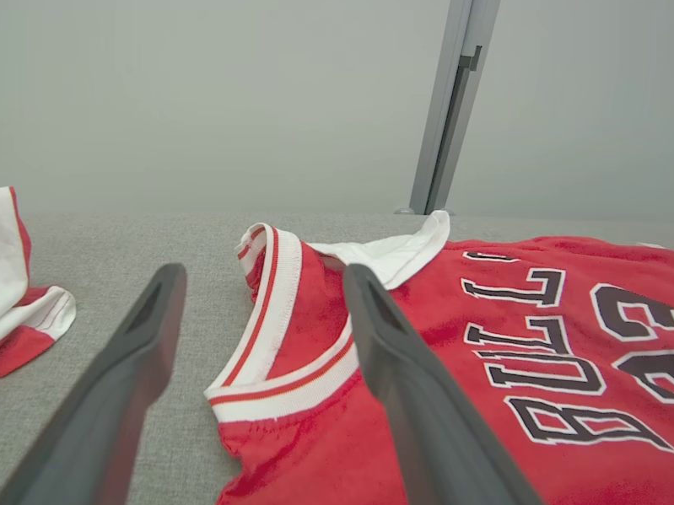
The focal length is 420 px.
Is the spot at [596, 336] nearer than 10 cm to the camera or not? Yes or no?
no

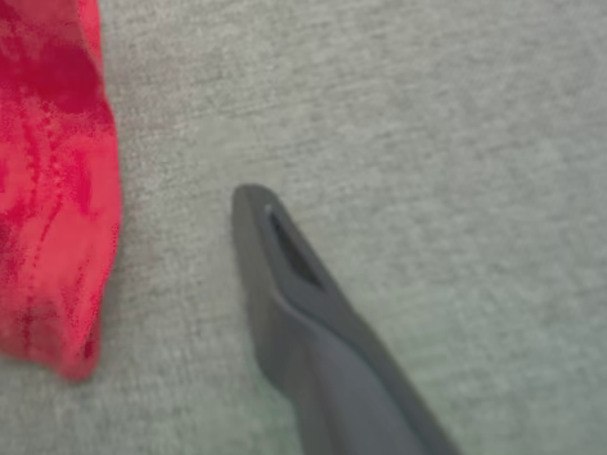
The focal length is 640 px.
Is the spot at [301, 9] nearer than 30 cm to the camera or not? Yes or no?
yes

